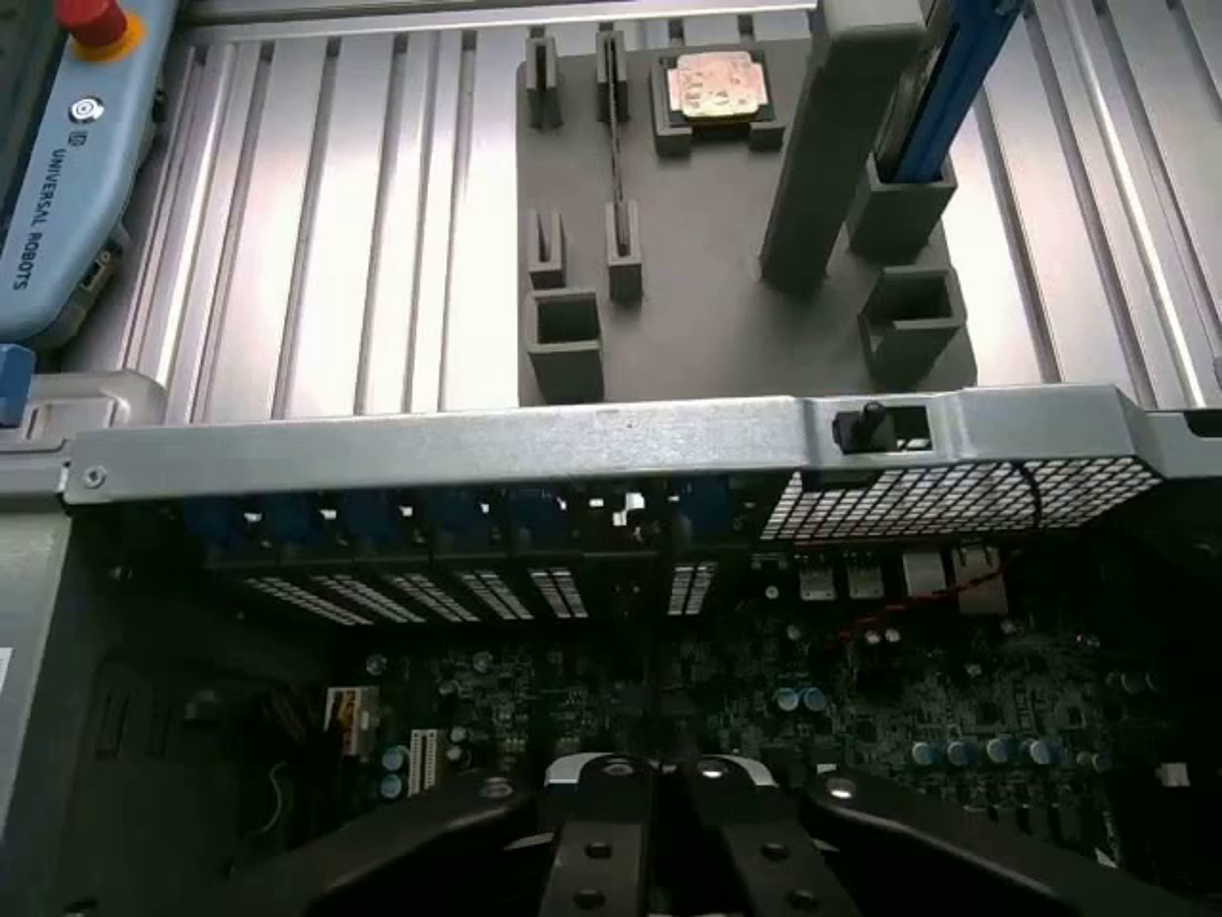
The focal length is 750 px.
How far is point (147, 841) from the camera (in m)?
0.182
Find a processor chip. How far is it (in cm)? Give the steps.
Location: (715, 85)
Endpoints: (669, 85), (764, 85)
Size in the image = 764 − 669 = 95 px
True size ≈ 5.0 cm
Distance = focal length × true size / size in the image = 750 × 5.0 / 95 = 39.5 cm
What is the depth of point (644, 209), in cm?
38.5
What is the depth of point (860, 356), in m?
0.349
